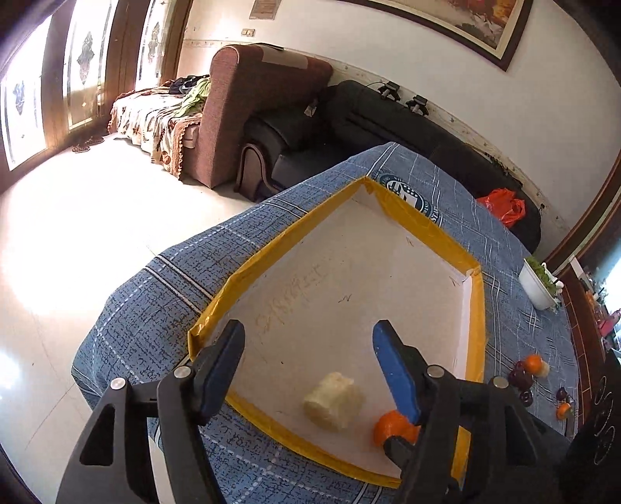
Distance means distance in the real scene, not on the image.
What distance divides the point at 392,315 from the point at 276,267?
0.420 feet

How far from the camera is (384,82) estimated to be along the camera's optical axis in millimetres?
1339

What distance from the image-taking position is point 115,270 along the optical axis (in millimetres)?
868

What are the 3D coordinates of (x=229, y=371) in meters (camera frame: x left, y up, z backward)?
(0.032, -0.045, -0.085)

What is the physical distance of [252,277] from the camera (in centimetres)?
18.3

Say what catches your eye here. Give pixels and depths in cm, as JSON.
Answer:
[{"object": "orange", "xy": [390, 427], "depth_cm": 13.2}, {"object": "shallow tray", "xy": [217, 306], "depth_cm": 13.7}, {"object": "pale yellow fruit chunk", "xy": [334, 401], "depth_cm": 12.6}]

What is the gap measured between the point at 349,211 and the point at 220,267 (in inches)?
7.65

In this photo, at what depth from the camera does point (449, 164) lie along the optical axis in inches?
49.61

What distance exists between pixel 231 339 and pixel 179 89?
242.2cm

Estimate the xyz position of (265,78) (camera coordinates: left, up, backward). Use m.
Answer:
(0.238, 0.990, -1.001)

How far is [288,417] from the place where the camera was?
0.458 feet

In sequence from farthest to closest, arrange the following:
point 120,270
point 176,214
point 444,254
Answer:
point 176,214 > point 120,270 > point 444,254

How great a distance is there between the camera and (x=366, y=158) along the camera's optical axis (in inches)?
18.93

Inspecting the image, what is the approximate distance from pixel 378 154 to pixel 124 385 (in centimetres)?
60.1

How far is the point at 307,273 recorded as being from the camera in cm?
22.7

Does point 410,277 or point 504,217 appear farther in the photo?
point 504,217

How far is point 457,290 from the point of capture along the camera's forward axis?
302mm

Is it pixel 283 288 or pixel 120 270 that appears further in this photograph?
pixel 120 270
